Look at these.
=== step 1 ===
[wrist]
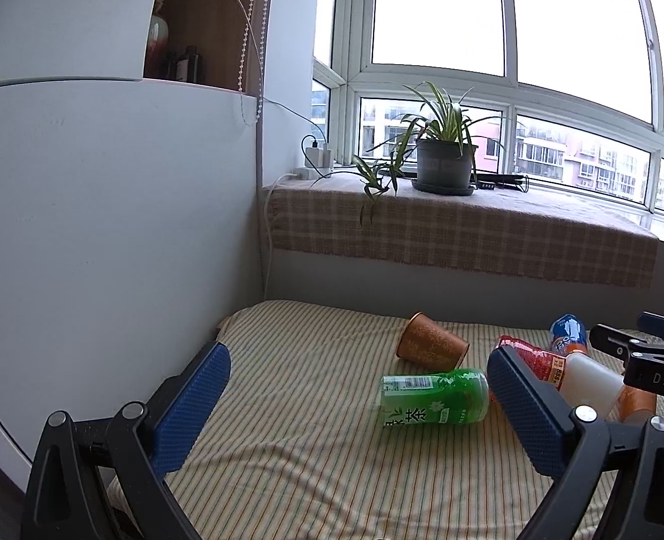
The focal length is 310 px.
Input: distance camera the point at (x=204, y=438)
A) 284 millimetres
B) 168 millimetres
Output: A
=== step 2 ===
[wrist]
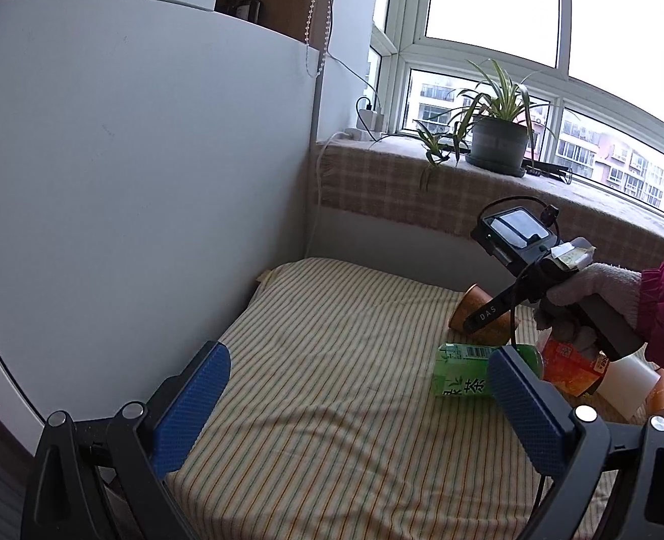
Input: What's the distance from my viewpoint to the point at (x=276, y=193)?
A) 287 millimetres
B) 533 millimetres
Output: B
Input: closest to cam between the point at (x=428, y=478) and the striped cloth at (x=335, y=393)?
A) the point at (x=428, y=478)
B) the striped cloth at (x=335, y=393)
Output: A
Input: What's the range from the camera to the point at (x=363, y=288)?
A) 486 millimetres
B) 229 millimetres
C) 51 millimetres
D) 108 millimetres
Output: A
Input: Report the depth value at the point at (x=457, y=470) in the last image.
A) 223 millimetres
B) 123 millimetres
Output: A
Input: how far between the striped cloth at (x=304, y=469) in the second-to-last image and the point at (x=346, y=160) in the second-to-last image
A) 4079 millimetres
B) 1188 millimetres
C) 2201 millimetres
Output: B
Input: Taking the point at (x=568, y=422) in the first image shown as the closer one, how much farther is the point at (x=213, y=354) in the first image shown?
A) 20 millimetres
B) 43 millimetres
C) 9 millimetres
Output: B
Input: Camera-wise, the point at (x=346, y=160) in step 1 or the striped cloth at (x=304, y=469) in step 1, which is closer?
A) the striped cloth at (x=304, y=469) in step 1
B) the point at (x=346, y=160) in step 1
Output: A
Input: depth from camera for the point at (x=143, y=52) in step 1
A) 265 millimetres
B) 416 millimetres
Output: A
